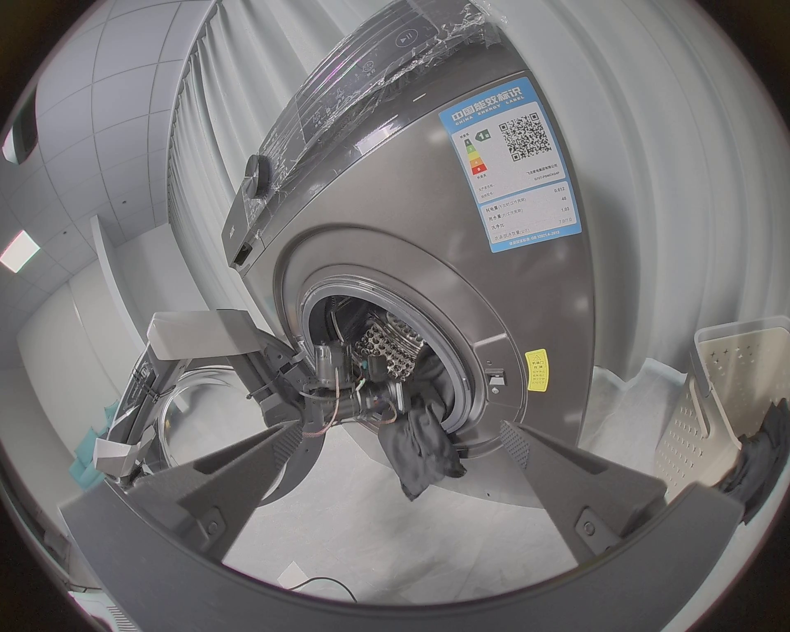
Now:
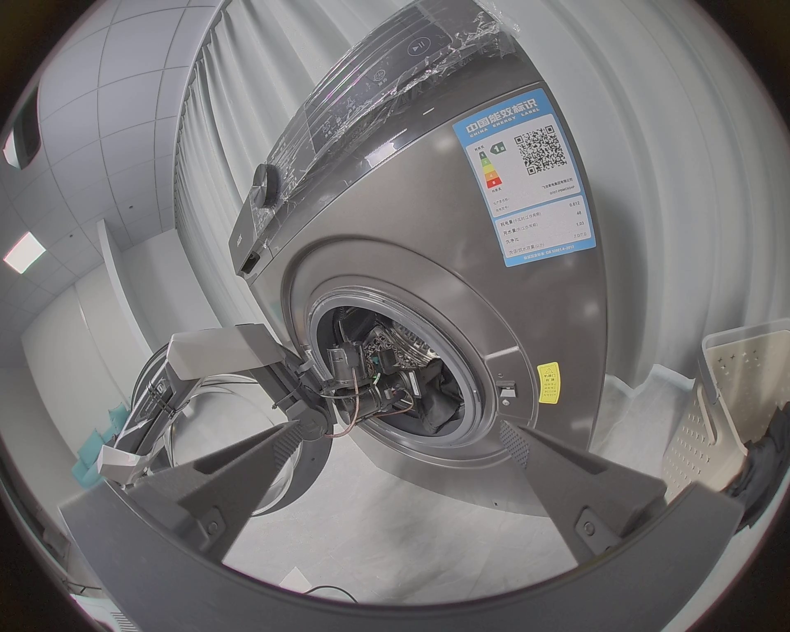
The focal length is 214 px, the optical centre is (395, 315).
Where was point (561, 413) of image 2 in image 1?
[553, 406]
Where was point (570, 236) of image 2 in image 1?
[555, 221]
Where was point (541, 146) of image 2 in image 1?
[525, 133]
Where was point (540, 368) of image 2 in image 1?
[527, 355]
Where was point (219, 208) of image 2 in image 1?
[212, 201]
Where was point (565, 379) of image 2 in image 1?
[554, 367]
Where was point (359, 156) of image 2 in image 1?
[348, 145]
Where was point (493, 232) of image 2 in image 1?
[479, 219]
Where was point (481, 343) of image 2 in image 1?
[471, 332]
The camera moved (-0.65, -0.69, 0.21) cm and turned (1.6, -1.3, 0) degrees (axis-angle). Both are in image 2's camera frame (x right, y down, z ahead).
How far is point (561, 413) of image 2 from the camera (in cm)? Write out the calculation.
Match in image 1: (553, 406)
Lens distortion: too large to triangulate
Estimated depth: about 18.0 cm
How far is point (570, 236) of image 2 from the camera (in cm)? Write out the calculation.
Match in image 1: (555, 221)
Lens distortion: too large to triangulate
Estimated depth: about 11.3 cm
